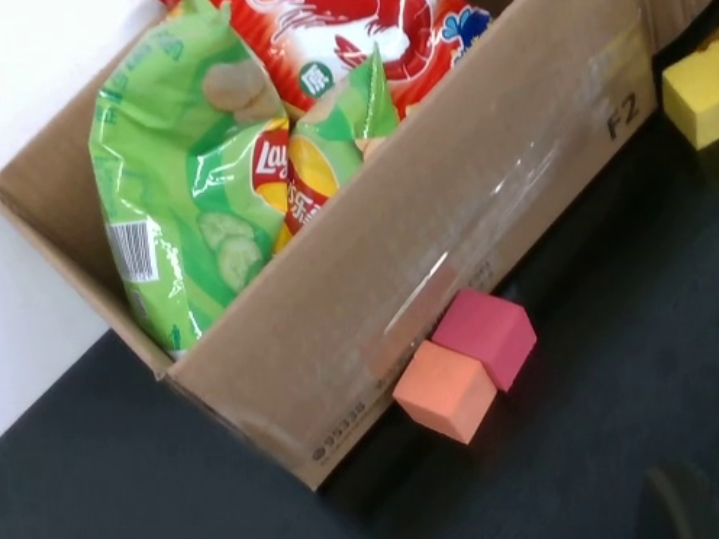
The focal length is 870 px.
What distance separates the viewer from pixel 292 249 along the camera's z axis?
1.222 feet

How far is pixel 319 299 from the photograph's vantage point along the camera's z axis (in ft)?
1.30

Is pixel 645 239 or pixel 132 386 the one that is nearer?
pixel 645 239

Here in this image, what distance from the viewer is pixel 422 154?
401 millimetres

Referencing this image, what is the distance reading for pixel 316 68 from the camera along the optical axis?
494mm

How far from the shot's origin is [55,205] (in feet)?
1.71

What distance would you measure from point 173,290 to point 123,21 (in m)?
0.20

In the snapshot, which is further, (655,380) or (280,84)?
(280,84)

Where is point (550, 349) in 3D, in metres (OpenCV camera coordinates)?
(0.103, 0.044, 0.473)

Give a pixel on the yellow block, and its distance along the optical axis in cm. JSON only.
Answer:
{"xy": [709, 92], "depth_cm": 49.8}

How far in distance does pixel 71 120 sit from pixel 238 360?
208mm

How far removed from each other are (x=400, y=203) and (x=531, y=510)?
0.534ft

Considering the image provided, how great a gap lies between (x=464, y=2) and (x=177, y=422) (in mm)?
306

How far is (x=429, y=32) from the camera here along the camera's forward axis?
19.79 inches

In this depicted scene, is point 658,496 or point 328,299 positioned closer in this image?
point 658,496

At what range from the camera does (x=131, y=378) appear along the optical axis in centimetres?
58.0

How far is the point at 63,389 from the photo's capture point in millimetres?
599

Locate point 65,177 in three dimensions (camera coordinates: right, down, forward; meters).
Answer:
(-0.171, -0.054, 0.517)
